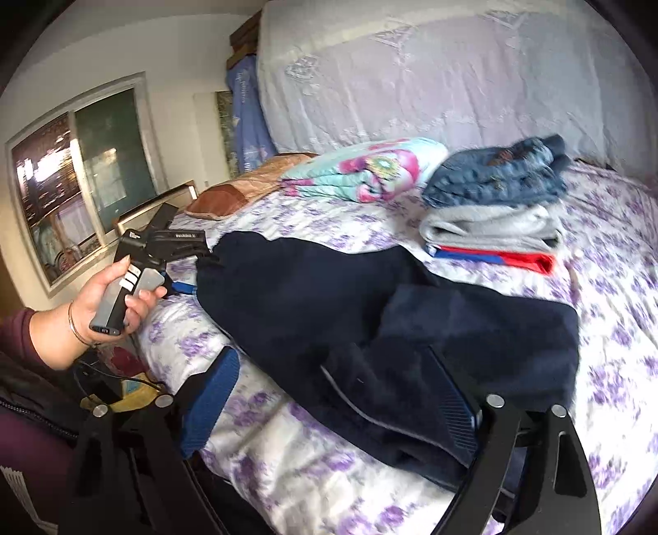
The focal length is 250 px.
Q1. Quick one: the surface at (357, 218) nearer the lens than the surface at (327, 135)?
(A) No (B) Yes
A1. B

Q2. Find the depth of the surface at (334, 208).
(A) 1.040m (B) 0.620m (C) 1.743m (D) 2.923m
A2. B

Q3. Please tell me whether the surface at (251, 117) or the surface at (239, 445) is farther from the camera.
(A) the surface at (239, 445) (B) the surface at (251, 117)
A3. B

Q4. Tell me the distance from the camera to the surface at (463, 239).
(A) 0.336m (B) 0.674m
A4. A

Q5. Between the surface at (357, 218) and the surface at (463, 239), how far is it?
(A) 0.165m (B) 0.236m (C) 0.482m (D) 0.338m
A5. B

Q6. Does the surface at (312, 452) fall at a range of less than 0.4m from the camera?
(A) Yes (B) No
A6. A

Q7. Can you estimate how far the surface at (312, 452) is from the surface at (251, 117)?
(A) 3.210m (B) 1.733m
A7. B

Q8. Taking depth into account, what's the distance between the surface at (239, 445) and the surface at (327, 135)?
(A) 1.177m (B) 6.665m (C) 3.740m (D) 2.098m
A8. A

